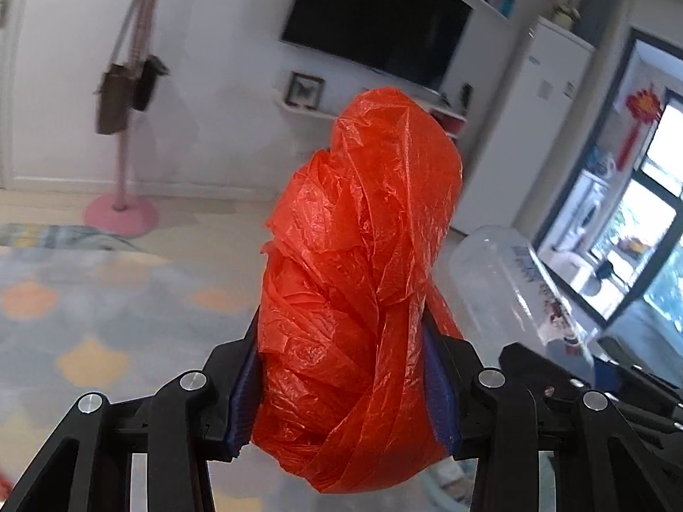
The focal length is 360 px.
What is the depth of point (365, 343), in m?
0.099
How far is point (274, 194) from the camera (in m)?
2.014
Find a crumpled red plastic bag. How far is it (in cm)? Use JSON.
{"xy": [362, 292], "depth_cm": 10.3}
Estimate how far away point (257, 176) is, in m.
1.900
